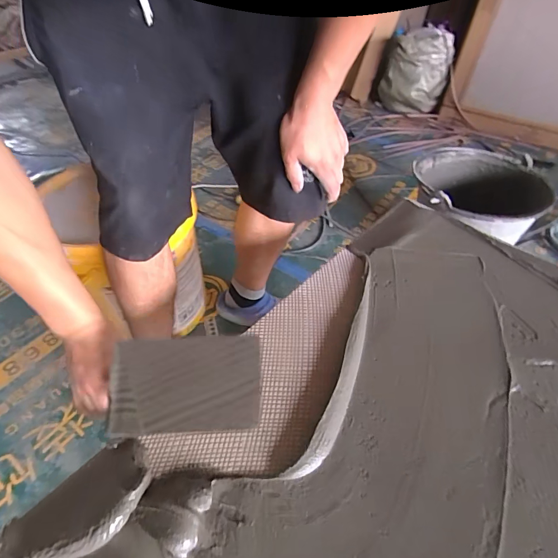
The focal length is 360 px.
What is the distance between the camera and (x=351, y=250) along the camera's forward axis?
585 mm

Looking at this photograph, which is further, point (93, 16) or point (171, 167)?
point (171, 167)

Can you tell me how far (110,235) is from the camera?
0.502 m

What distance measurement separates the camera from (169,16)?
1.466 feet

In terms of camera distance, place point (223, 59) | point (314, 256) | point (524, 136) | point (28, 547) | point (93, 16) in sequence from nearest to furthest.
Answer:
point (28, 547) < point (93, 16) < point (223, 59) < point (314, 256) < point (524, 136)

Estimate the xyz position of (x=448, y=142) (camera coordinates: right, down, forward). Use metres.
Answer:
(0.704, -0.565, 1.501)

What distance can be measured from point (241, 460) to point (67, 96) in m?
0.459

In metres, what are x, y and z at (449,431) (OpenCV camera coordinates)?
(0.187, 0.167, 0.396)

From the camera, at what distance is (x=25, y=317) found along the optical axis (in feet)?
3.066

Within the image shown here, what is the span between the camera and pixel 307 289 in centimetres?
53.2

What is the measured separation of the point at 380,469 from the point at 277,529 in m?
0.118

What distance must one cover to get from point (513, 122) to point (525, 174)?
0.783 m

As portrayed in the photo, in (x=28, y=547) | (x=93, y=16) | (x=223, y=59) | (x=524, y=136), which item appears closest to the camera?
(x=28, y=547)

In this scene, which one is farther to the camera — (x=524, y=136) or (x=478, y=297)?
(x=524, y=136)

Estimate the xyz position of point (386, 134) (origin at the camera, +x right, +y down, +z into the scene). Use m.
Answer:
(0.466, -0.629, 1.575)

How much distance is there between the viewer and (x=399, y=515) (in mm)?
345

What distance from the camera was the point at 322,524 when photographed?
1.103ft

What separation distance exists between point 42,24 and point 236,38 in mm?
222

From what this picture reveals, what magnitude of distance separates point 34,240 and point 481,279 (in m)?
0.582

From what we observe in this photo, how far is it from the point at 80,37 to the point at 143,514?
49.7cm

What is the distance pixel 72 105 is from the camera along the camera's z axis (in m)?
0.432

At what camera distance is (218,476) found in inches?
14.39

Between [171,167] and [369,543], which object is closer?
[369,543]
